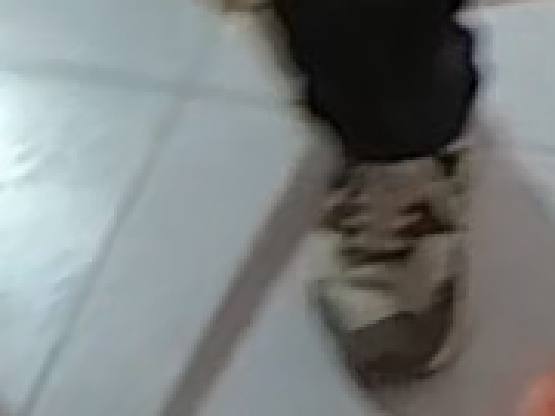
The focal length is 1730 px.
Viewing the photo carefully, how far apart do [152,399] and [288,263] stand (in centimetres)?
14.4

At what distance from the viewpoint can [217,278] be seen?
4.350ft

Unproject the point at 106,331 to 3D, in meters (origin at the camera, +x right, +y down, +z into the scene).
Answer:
(-0.127, 0.092, 1.305)

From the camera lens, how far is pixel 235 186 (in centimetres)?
137.8

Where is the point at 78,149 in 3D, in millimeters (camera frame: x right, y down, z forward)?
(-161, -47, 1428)

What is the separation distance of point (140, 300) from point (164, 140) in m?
0.163

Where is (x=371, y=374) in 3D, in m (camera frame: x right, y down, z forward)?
(0.066, 0.118, 1.220)

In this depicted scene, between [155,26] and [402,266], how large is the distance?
0.440 metres

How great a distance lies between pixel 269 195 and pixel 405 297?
7.54 inches

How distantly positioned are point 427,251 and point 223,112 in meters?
0.264

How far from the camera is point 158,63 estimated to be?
1595 millimetres

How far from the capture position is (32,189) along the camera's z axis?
1.398 m

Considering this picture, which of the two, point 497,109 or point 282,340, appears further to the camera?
point 497,109

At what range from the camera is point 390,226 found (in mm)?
1248

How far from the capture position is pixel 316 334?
4.109ft

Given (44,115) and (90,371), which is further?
(44,115)

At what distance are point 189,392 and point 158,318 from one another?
78 mm

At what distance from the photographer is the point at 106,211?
4.529 ft

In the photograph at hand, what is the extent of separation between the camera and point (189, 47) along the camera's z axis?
1569 mm

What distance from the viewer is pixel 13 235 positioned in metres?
1.365
